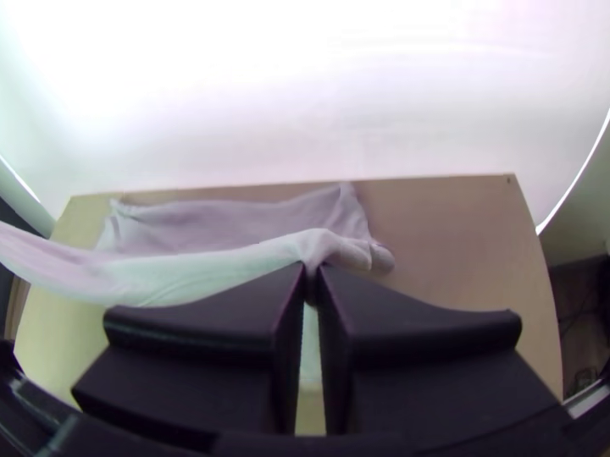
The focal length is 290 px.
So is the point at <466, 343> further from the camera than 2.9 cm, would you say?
yes
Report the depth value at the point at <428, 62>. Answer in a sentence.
The point at <428, 62> sits 34.4 cm from the camera.
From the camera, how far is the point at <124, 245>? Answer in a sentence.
The photo places the point at <124, 245> at a depth of 55.6 cm.
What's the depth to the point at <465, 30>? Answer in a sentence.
The point at <465, 30> has a depth from the camera of 28.8 cm.
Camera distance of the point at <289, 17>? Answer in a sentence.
In this image, the depth of the point at <289, 17> is roughly 31.3 cm.
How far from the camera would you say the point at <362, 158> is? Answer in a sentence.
The z-distance from the camera to the point at <362, 158> is 52.1 cm.
